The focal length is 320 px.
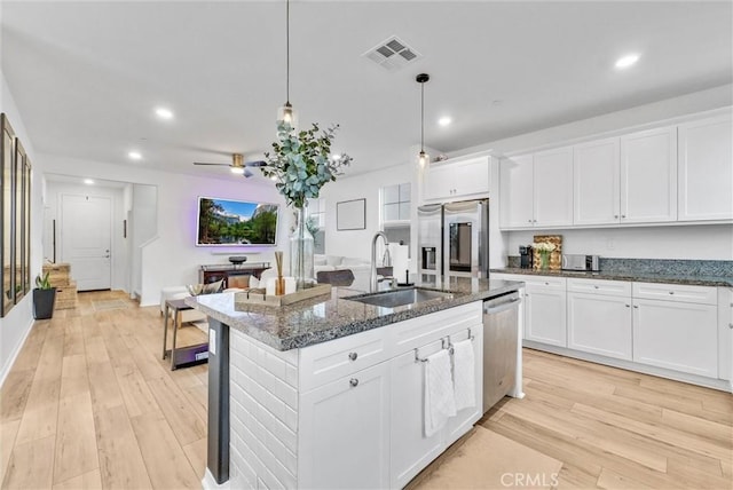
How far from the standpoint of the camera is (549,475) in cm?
170

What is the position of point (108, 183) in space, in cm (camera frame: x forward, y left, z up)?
(770, 616, 146)

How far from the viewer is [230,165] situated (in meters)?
5.62

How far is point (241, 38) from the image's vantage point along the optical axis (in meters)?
2.23

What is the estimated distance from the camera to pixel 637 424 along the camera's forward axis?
7.13ft

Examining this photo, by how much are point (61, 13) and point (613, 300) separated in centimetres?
482

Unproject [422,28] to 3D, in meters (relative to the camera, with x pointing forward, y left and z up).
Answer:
(2.14, -0.37, 1.44)

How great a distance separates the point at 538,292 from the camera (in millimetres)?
3564

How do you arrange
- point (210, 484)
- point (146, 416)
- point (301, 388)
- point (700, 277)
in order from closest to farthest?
point (301, 388)
point (210, 484)
point (146, 416)
point (700, 277)

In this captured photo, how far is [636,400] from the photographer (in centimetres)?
251

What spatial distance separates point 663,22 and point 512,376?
2.61 meters

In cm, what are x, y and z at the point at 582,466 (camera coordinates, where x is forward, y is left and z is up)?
(177, -118, -122)

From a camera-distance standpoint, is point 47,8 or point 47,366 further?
point 47,366

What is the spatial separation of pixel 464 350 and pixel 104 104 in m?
4.09

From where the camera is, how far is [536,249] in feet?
12.9

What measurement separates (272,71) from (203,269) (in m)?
4.97

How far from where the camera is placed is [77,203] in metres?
7.83

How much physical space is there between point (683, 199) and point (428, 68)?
2.63 metres

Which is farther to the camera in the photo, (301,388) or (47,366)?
(47,366)

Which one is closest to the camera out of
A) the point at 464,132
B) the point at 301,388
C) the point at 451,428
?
the point at 301,388

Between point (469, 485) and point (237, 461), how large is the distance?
44.4 inches

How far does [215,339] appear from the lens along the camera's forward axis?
5.02 feet

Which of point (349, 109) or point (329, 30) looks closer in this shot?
point (329, 30)
